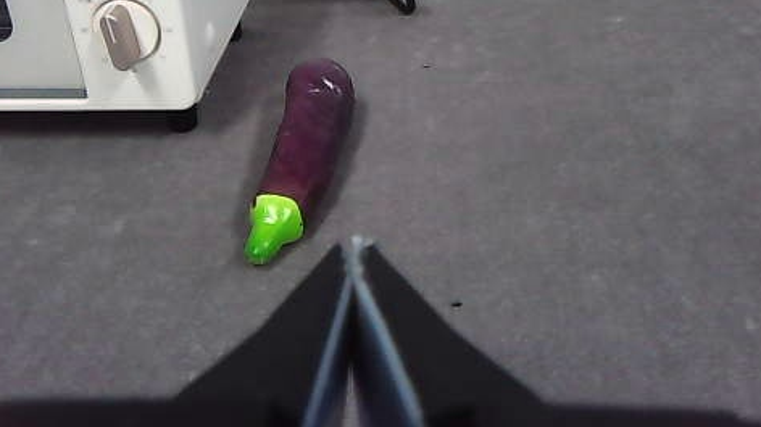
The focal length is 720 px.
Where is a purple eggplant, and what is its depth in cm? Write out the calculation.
Position in the image: (302, 153)
Endpoints: (270, 156), (332, 174)
Apparent size = sqrt((332 - 270)^2 + (174 - 156)^2) = 65 px
True size: about 3.4 cm
Distance from the camera = focal length * true size / apparent size = 720 * 3.4 / 65 = 37.7 cm
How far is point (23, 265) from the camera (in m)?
0.355
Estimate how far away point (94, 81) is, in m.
0.420
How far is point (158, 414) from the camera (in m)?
0.056
